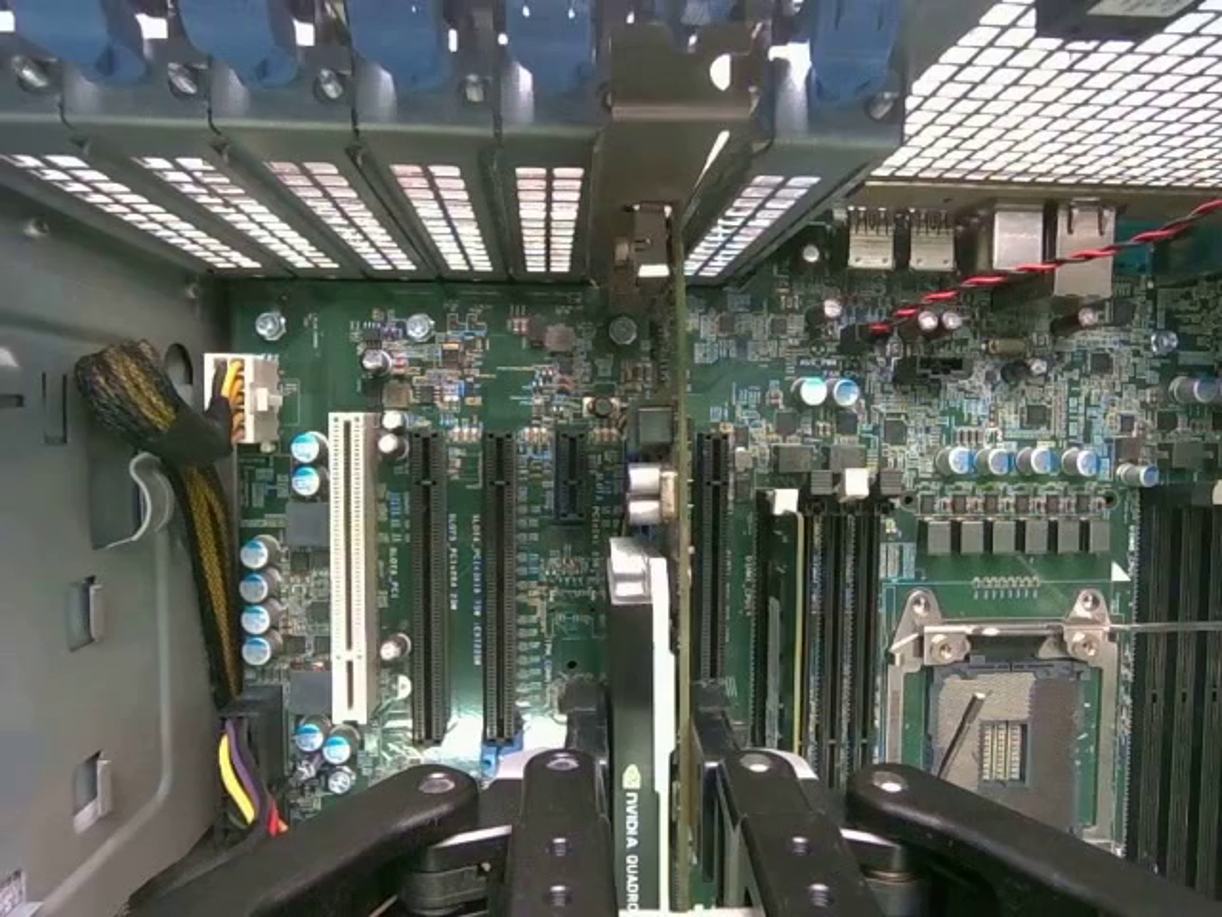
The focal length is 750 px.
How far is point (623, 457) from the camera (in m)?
0.224
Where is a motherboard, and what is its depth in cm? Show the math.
Location: (923, 505)
Endpoints: (241, 532), (1156, 552)
Size in the image = sqrt((1156 - 241)**2 + (552 - 532)**2) = 915 px
Actual size ~ 28.3 cm
Depth = focal length * actual size / size in the image = 750 * 28.3 / 915 = 23.2 cm
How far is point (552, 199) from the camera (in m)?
0.143
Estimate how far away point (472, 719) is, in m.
0.224
